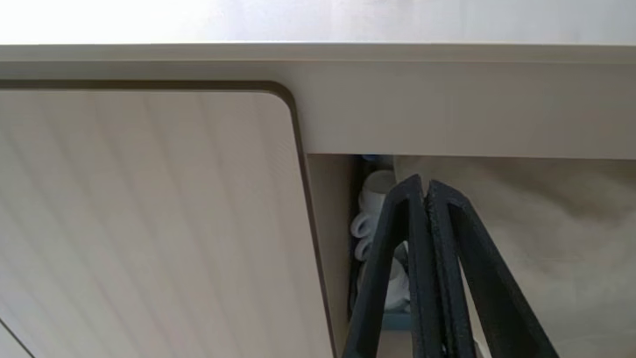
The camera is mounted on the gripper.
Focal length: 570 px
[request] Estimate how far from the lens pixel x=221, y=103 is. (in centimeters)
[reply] about 45.6 centimeters
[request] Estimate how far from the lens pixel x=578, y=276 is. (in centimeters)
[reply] about 67.8 centimeters
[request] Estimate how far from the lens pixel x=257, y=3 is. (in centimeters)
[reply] about 47.3 centimeters
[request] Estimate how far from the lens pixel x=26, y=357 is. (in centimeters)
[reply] about 79.4 centimeters
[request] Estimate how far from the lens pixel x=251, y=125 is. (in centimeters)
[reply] about 46.6 centimeters
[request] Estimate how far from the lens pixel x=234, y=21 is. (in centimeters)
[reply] about 45.1 centimeters
